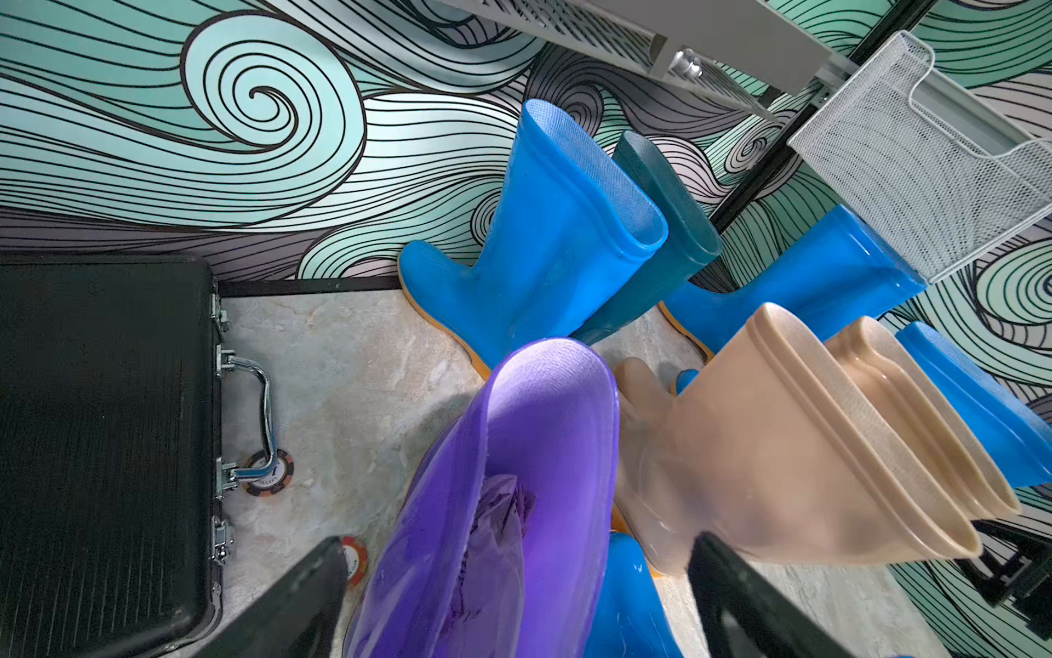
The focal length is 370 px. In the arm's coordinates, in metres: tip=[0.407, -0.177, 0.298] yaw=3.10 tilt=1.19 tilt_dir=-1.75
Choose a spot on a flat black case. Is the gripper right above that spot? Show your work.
Flat black case: at (103, 444)
Spot straight below the gripper: (400, 628)
Gap right in the image ~ -0.223 m
Gap up in the image ~ 0.085 m
Image right, in the arm's axes = (cos(yaw), sin(yaw)) = (cos(3.10), sin(3.10)) = (-0.999, 0.042)
Image up, in the arm's axes = (-sin(yaw), cos(yaw)) = (-0.042, -0.999)
Move = gap right * image right + gap up * image up = -0.223 * (-0.999, 0.042) + 0.085 * (-0.042, -0.999) = (0.219, -0.094) m
New position = tip + move = (0.407, -0.177) + (0.219, -0.094) = (0.626, -0.271) m
Distance to move = sqrt(0.219**2 + (-0.094)**2) = 0.238 m
Lined up (within 0.02 m)? 0.238 >= 0.02, so no
